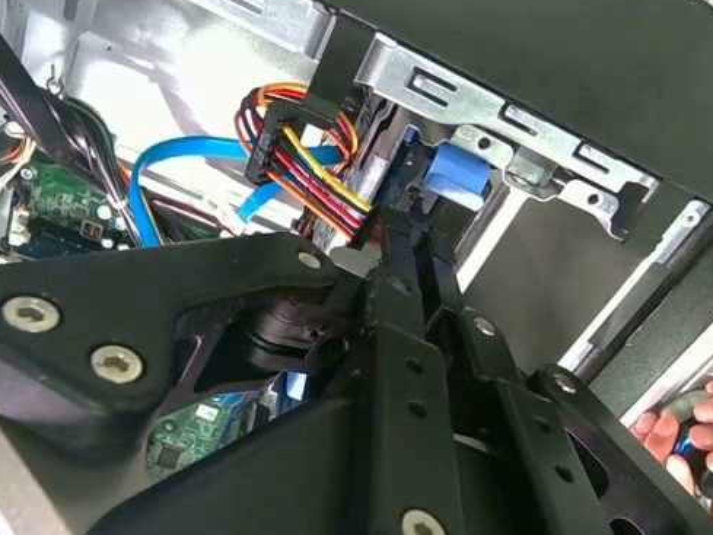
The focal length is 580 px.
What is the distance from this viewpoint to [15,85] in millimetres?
180

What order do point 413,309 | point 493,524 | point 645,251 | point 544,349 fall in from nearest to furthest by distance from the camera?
point 493,524 < point 413,309 < point 645,251 < point 544,349

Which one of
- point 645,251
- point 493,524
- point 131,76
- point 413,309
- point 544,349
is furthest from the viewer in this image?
point 131,76

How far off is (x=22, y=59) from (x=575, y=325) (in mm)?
239

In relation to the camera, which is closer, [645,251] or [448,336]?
[448,336]

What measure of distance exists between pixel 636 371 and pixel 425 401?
0.115 meters

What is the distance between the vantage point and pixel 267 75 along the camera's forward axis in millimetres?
299

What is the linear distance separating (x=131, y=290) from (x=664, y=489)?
9.0 cm

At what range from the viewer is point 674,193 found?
0.148 meters

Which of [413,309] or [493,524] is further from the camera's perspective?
[413,309]

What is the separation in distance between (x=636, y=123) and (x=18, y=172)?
0.979ft

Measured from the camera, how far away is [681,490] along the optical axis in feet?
0.312

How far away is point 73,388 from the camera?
64mm

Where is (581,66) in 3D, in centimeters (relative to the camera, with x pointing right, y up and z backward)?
(5.1, 4.5, -13.0)

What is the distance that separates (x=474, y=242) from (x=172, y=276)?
105 millimetres

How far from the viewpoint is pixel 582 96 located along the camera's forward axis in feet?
0.437

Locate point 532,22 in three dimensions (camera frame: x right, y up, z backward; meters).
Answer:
(0.038, 0.053, -0.126)

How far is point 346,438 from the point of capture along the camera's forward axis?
8.0 centimetres

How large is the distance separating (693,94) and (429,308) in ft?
0.258

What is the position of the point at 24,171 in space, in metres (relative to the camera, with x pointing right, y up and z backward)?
(-0.174, 0.050, -0.305)

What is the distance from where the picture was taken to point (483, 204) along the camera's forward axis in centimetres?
16.8

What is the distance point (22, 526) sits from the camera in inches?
2.52

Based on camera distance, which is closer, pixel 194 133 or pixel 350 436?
pixel 350 436
